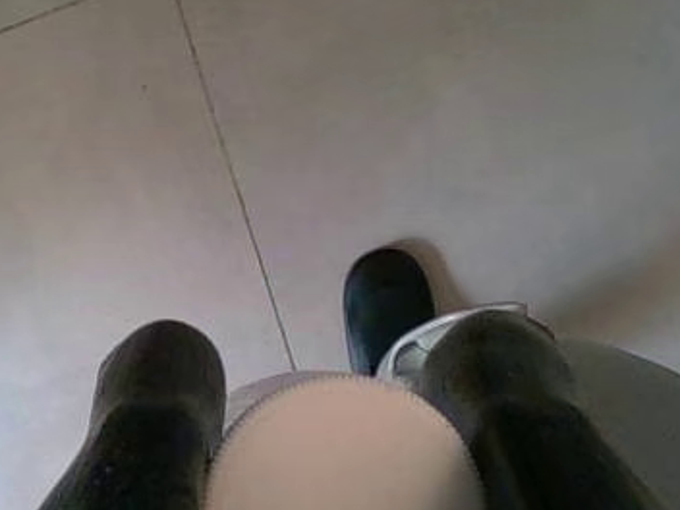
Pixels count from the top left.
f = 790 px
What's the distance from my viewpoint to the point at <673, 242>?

64.2 cm.

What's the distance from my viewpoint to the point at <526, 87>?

63.4 cm.

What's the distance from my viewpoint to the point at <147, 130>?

64.0 cm.

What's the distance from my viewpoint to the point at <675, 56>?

63.0 cm.

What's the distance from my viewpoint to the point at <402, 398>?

8.1 cm.

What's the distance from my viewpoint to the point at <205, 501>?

7.4 cm.

